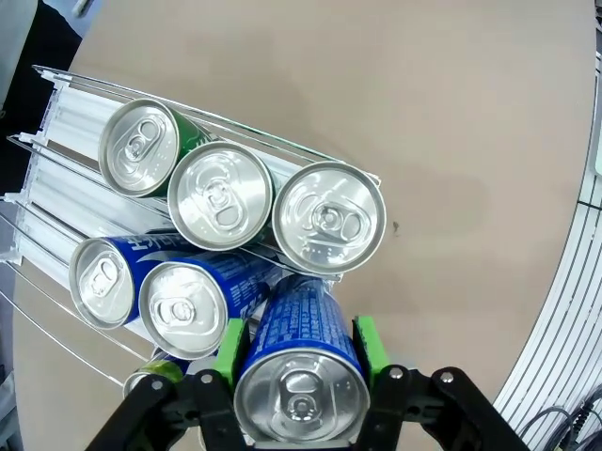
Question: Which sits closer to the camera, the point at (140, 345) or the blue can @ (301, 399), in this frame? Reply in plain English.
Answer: It's the blue can @ (301, 399).

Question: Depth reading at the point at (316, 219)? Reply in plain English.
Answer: I'd say 15.5 centimetres.

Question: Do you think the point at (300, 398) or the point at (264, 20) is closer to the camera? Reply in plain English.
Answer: The point at (300, 398) is nearer the lens.

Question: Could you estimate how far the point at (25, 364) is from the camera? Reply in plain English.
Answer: 33.6 centimetres or so.

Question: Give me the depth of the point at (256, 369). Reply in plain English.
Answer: The depth is 10.7 centimetres.

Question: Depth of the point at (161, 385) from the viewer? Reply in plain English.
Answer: Around 9.6 centimetres.

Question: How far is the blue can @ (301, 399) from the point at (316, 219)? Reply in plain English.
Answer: 8.0 centimetres

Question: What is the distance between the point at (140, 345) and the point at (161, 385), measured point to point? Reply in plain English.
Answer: Best guess: 26.4 centimetres.

